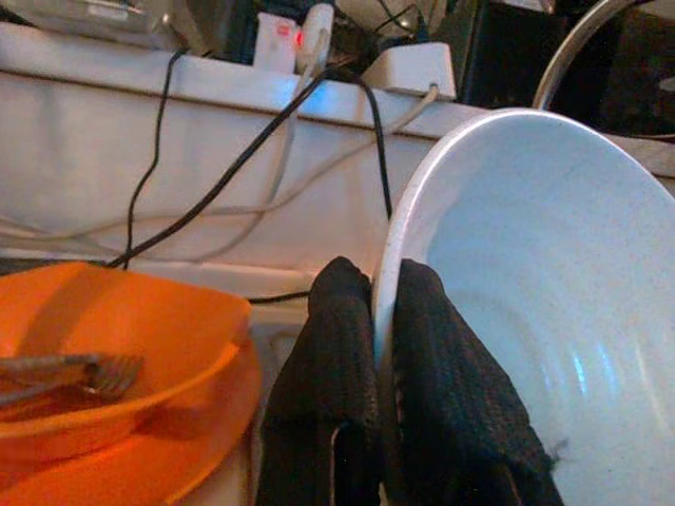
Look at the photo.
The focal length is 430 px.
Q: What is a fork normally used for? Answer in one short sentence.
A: It is used for picking up and eating food.
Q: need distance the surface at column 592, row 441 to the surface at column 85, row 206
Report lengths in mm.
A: ~450 millimetres.
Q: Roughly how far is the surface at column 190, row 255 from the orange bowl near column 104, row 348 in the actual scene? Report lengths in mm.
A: ~176 millimetres.
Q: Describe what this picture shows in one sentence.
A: A gripper with dark, fabric-like fingers pinches the rim of a pale bowl-like dish, beside orange dishware with a fork in it and a ledge with cables and plugs.
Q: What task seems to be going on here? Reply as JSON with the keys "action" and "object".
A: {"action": "gripping by the rim", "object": "pale bowl-like dish"}
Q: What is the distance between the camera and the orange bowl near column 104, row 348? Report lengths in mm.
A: ~289 millimetres.
